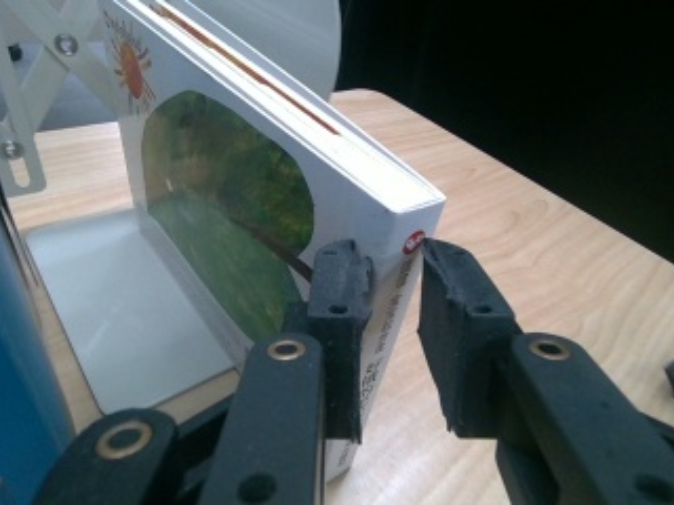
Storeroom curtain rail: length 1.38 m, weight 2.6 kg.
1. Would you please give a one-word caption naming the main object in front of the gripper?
Book
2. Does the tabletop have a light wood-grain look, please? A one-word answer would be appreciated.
Yes
3. which is nearer, the white book @ column 243, row 200 or the point at column 449, row 97
The white book @ column 243, row 200.
4. Say the depth of the spot @ column 106, row 304.
0.222 meters.
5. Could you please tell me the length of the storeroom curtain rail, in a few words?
It is 1.38 m.
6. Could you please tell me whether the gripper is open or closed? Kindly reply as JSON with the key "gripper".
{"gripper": "open"}
